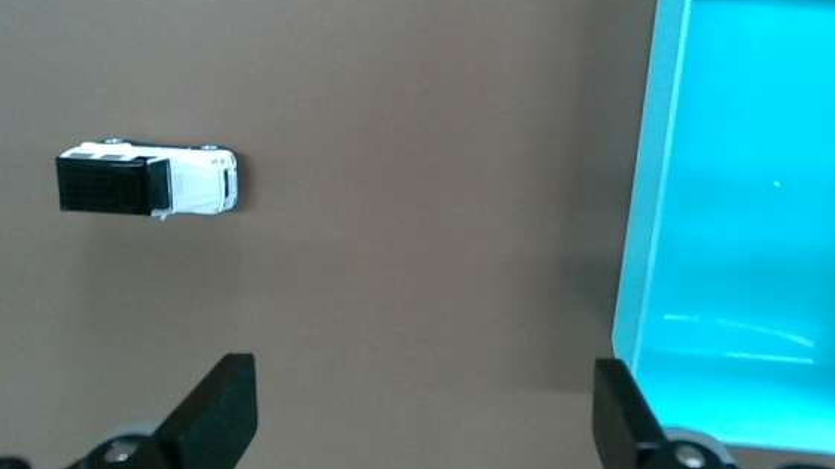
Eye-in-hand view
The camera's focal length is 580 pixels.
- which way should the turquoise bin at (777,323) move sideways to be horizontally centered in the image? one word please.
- left
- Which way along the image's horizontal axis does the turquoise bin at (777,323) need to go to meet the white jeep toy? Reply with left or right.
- left
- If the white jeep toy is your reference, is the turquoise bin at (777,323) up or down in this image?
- down
